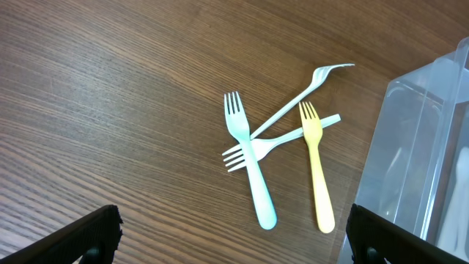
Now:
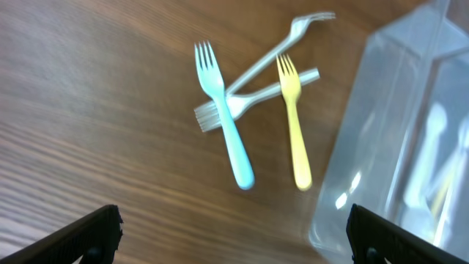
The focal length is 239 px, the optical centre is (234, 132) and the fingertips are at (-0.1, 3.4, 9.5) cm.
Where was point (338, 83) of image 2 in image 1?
[360, 126]
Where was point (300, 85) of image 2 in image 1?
[321, 129]
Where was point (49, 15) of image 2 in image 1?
[101, 67]
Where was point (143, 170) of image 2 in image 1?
[171, 207]
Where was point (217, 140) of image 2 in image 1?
[242, 181]
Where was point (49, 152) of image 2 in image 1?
[90, 187]
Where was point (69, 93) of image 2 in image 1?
[111, 135]
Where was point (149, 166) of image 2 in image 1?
[177, 203]
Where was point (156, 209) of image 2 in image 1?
[182, 246]
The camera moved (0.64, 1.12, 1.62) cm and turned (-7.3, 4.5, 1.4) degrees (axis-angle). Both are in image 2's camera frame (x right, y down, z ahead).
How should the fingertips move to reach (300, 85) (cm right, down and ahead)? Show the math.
Same point in image 1: (321, 129)
Lens distortion: small
Corrected for the turn = (321, 129) rotated by (7.3, -4.5, -1.4) degrees = (301, 97)
Parallax in y = 97 − 85 = 12 px
Pixels from centre = 97 − 132 = -35 px
Depth = (focal length × move down − pixels from centre × move ahead) / parallax = (239 × 1.12 − (-35) × 1.62) / 12 = (267.68 − (-56.7)) / 12 = 324.38 / 12 = 27.0 cm
Right of the camera = (x − centre x) × depth / focal length = (300 − 234) × 27.0 / 239 = 7.5 cm
Down from the camera = (y − centre y) × depth / focal length = (85 − 132) × 27.0 / 239 = -5.3 cm
Offset = (right, down, depth) − fingertips = (7.5, -5.3, 27.0) − (-0.1, 3.4, 9.5) = (7.6, -8.7, 17.5) cm
Between the fingers? no
